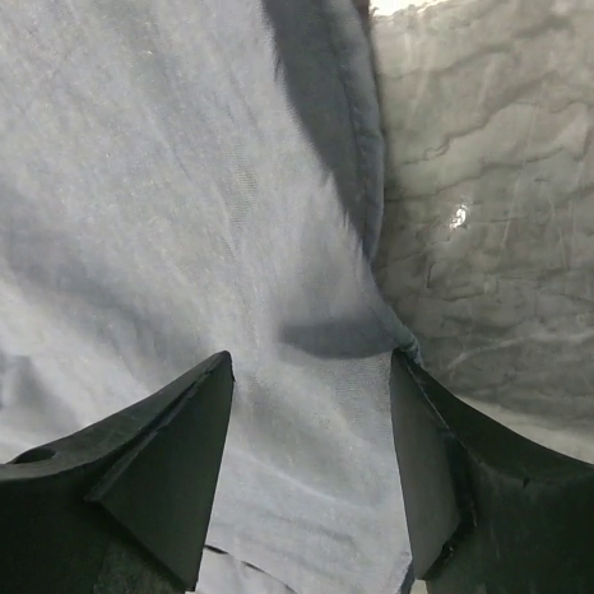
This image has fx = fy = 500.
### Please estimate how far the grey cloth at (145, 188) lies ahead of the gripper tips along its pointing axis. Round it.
5 centimetres

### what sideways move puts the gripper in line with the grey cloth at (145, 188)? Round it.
left 6 centimetres

